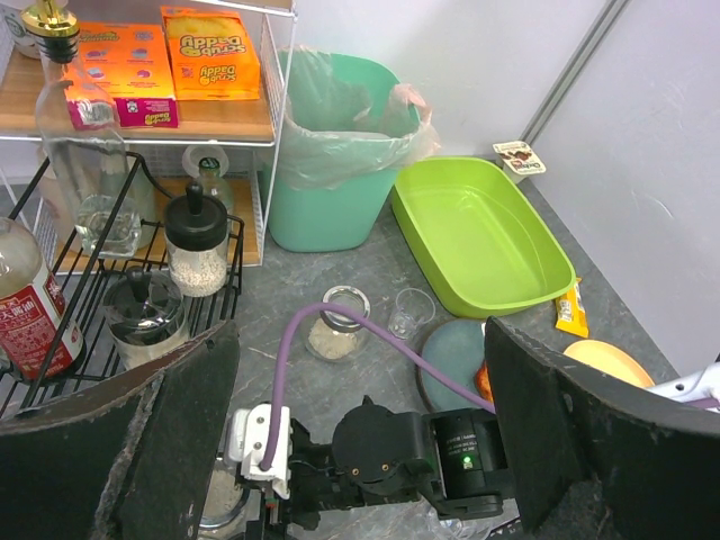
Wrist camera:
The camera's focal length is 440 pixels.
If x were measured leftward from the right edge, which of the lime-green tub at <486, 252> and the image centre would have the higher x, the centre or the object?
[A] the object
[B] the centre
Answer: B
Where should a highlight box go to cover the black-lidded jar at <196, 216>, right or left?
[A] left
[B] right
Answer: A
